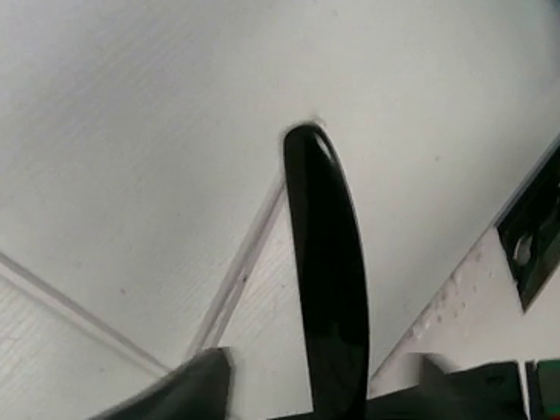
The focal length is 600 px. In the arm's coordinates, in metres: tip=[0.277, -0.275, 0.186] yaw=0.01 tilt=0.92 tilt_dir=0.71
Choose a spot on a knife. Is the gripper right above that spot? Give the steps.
Knife: at (326, 272)
Going straight down, the gripper lands at: (324, 362)
Offset right in the image ~ -0.006 m
Offset up in the image ~ 0.026 m
Image right, in the arm's axes = (cos(yaw), sin(yaw)) = (cos(0.01), sin(0.01)) = (1.000, 0.010)
Image up, in the arm's axes = (-sin(yaw), cos(yaw)) = (-0.010, 1.000)
Move = offset right * image right + offset up * image up = -0.006 * (1.000, 0.010) + 0.026 * (-0.010, 1.000) = (-0.006, 0.026) m
Goal = tip + move = (0.277, -0.275) + (-0.006, 0.026) = (0.271, -0.249) m
Distance to move = sqrt((-0.006)**2 + 0.026**2) = 0.027 m
Lined up (within 0.02 m)? 0.027 >= 0.02, so no
